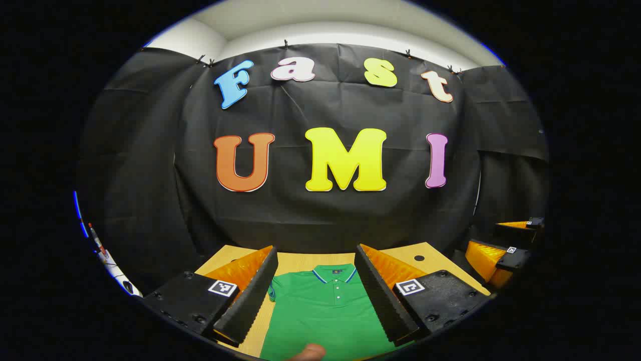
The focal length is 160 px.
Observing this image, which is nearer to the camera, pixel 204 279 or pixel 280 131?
pixel 204 279

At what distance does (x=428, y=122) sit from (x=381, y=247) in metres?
0.74

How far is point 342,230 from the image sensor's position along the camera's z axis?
0.66 metres

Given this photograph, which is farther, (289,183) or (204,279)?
(289,183)

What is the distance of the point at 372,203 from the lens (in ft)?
2.08

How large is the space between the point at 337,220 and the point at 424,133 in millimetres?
623

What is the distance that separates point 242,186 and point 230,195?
78 millimetres

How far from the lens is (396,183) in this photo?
63.3 cm

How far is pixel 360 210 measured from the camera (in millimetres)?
635

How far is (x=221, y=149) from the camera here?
0.62 meters

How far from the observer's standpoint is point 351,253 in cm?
66.3

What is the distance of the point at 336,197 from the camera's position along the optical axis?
0.63 metres

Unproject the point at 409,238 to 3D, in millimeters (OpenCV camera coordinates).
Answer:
(450, 310, 666)

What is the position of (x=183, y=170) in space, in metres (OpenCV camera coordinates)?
(-0.656, -0.070, 0.564)

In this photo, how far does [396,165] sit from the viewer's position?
0.63m

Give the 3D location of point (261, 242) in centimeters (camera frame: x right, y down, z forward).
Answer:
(-27.0, 31.3, 66.5)

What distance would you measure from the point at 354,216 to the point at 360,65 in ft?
2.85

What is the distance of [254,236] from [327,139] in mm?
583

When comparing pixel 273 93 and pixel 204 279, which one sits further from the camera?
pixel 273 93

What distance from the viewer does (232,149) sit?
0.62m

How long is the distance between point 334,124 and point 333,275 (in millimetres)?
672
